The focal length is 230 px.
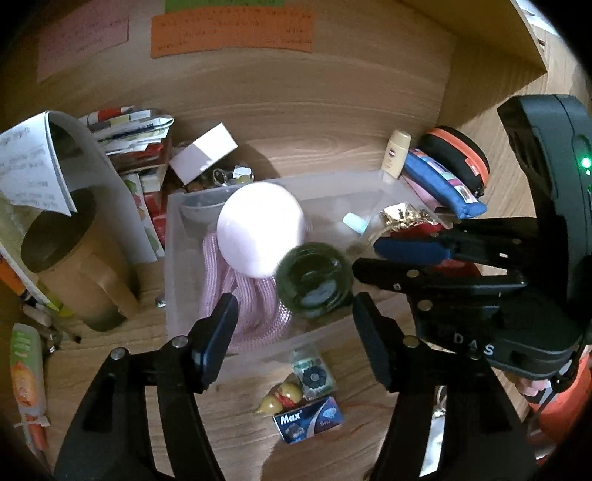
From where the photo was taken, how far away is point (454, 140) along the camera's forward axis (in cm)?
30.7

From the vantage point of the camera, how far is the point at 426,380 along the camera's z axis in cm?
5.2

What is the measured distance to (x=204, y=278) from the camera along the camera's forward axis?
165mm

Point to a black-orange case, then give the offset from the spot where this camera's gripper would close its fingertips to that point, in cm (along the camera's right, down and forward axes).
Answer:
[455,155], offset (28.3, -18.2, 17.6)

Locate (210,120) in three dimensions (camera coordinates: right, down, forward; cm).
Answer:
(-11.0, -15.4, 25.1)

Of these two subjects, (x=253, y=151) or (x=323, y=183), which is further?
(x=253, y=151)

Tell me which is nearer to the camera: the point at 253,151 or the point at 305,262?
the point at 305,262

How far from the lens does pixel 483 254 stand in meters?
0.107

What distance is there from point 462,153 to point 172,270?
44.0cm

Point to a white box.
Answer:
(204,154)

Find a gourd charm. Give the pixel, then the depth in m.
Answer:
(279, 400), 0.134 m

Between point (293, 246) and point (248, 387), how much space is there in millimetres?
120

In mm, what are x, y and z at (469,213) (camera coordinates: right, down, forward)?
(279, -42, 283)

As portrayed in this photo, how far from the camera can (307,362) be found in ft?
0.525

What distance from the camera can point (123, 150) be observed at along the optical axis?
0.133 meters

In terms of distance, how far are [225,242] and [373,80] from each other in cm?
34.1

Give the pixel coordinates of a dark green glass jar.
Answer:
(315, 281)

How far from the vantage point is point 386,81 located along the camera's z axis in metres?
0.291

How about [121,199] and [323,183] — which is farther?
[323,183]

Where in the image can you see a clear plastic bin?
(174,259)

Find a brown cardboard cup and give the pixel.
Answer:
[74,259]

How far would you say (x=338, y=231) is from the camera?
28.9cm

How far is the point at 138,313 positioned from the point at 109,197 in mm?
116
